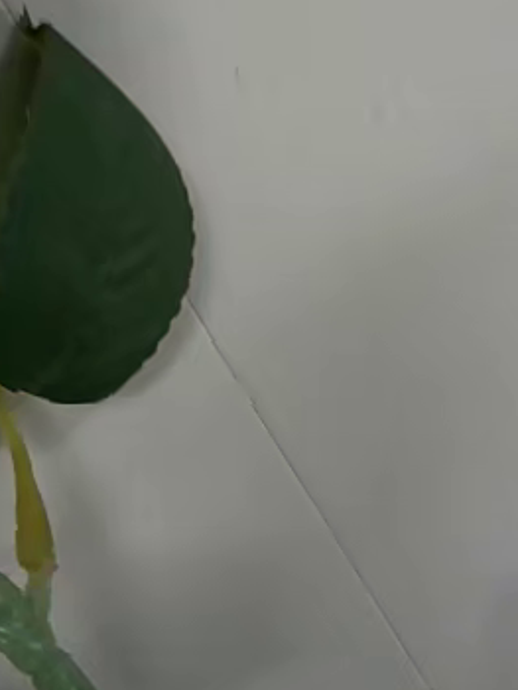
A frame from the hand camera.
Please report the distance between the lens and point (475, 442). approximately 5.4 inches
From this vantage point, how far off is point (337, 30)? approximately 4.7 inches
What's the distance between point (337, 30) and point (69, 36)? approximately 1.7 inches
Order point (217, 531) and point (105, 271) by distance to the camera: which is closest? point (105, 271)
please estimate depth for point (203, 440) approximately 4.7 inches
How far do you reckon point (105, 271) is from point (20, 685)? approximately 2.5 inches
